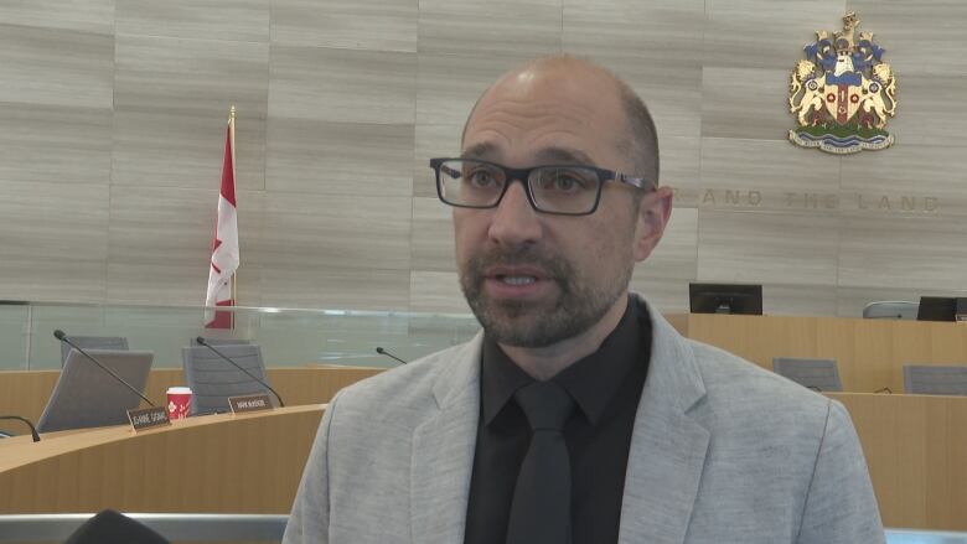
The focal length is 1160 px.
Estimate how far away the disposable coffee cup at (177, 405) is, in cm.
530.1
